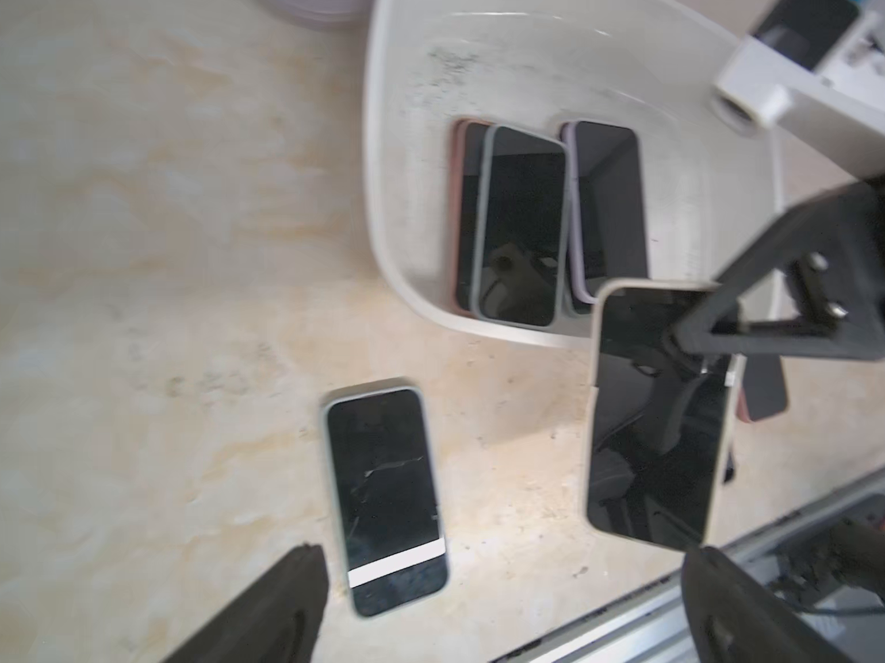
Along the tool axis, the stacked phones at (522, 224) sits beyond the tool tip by 23.8 cm.
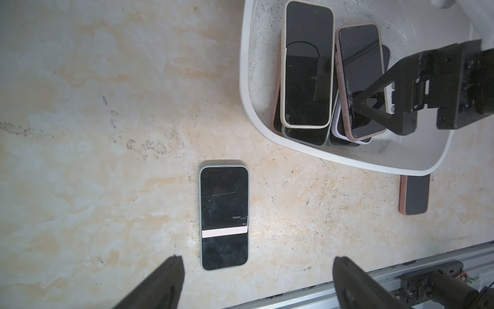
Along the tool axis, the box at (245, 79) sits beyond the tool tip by 13.5 cm.
